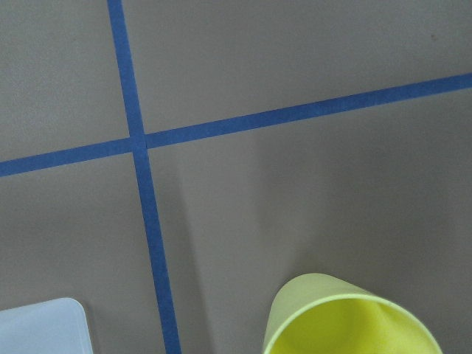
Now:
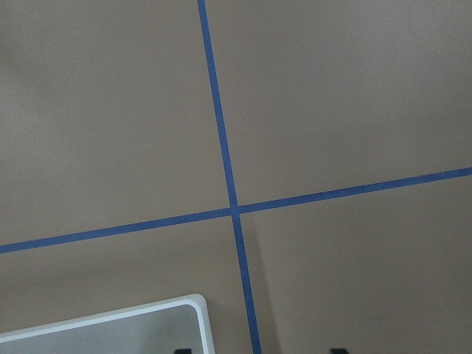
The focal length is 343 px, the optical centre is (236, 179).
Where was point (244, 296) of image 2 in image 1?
[157, 301]
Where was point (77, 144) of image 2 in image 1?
out of view
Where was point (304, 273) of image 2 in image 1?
[269, 258]
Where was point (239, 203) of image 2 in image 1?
[146, 130]
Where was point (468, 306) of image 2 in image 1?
out of view
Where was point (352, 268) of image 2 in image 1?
[360, 245]
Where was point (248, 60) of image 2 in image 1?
out of view
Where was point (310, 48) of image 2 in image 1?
out of view
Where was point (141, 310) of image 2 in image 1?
out of view
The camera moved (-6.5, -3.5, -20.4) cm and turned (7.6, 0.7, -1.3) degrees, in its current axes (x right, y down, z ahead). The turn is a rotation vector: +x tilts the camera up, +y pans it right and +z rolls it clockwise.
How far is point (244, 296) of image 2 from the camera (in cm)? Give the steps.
Match in image 1: (157, 301)
Lens distortion: small
With the camera's turn undone = (157, 301) rotated by (-7.6, -0.7, 1.3) degrees = (144, 354)
Parallax in x = 144 - 244 = -100 px
Pixels from centre = 144 - 236 = -92 px
Depth = (focal length * move right - pixels from centre * move ahead) / parallax = (343 * (-6.5) - (-92) * (-20.4)) / (-100) = (-2229.5 - 1876.8) / (-100) = -4106.3 / (-100) = 41.1 cm
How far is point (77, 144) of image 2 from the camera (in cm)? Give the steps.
Match in image 1: out of view, so can't triangulate
Depth: about 45.0 cm
